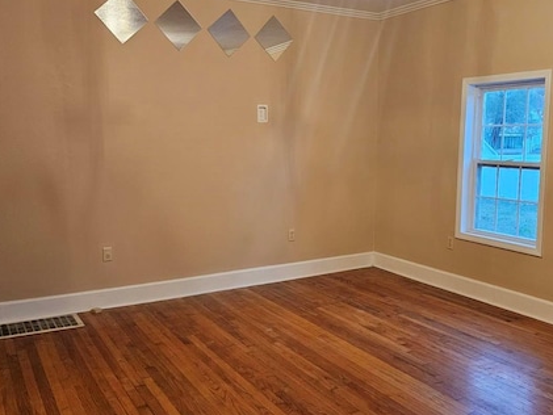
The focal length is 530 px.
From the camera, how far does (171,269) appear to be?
15.1 feet

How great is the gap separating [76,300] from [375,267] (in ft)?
9.48

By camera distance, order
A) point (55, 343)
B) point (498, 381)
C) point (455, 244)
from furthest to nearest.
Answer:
point (455, 244) > point (55, 343) > point (498, 381)

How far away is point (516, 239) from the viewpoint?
13.5 ft

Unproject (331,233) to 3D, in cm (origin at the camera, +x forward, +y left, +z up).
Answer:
(538, -57, -26)

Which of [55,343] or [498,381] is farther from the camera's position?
[55,343]

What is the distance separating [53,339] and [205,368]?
1188 millimetres

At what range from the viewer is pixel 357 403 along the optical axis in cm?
269

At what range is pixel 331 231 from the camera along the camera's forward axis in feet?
17.6

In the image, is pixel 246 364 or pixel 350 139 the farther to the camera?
pixel 350 139

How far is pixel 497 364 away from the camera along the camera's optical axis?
310cm

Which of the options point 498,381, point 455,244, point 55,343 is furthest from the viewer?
point 455,244

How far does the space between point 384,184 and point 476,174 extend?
3.75 ft

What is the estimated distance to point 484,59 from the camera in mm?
4206

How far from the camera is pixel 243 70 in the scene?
4.72 metres

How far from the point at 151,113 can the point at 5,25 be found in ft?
3.69

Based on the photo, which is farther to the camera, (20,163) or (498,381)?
(20,163)

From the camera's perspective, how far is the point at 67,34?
13.3 feet

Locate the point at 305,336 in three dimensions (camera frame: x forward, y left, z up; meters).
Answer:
(3.63, -0.20, -0.89)

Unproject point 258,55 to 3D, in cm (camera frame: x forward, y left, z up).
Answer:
(477, 16, 135)

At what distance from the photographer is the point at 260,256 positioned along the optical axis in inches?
197

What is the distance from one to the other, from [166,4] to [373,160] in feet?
8.21

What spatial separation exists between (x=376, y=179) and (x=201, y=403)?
3.40 meters
